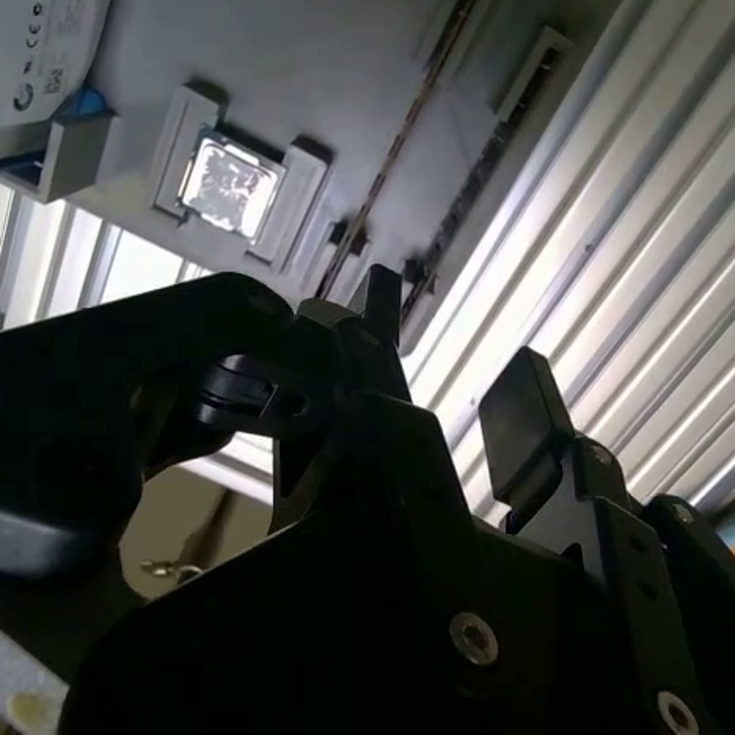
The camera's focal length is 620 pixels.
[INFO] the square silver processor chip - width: 36 mm
